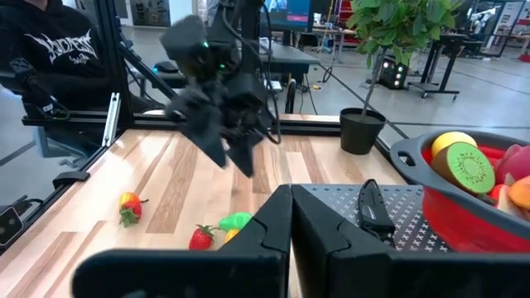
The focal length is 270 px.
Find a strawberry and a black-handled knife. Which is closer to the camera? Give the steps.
Strawberry: pixel (201, 241), depth: about 40.6 cm
Black-handled knife: pixel (376, 223), depth: about 27.5 cm
Comparison: 27.5 < 40.6
Answer: black-handled knife
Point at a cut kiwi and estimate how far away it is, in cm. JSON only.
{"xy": [460, 164], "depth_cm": 23.9}
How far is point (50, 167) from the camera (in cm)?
208.1
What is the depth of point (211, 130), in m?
0.36
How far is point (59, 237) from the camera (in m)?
0.42
